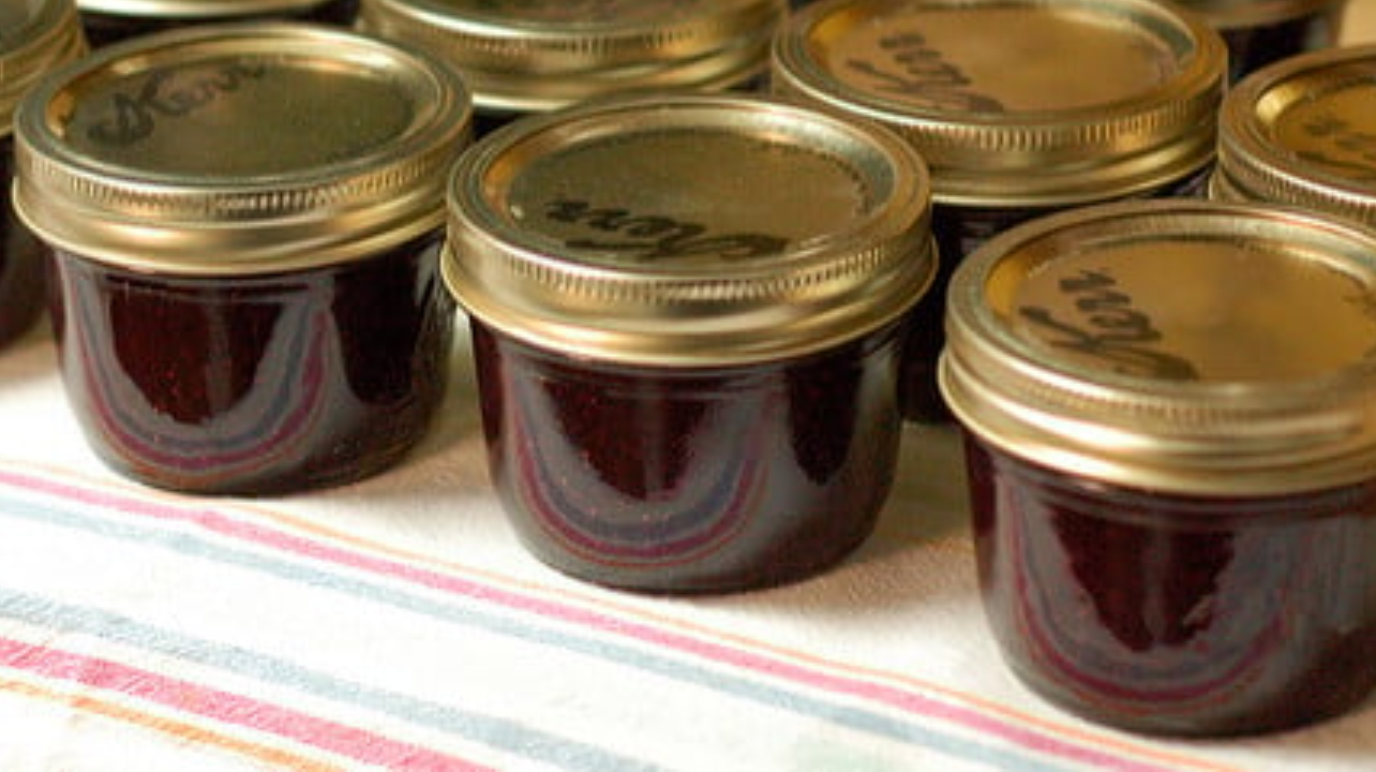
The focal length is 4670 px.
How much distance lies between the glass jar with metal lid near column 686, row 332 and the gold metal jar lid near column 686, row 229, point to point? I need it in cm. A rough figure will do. around 3 cm
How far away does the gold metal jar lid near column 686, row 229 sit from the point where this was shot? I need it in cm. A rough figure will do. around 74 cm
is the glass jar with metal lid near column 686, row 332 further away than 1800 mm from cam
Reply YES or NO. NO
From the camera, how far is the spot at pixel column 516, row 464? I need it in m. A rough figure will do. around 0.74 m
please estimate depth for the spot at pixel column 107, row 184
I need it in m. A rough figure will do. around 0.75 m
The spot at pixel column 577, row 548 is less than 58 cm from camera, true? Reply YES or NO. NO
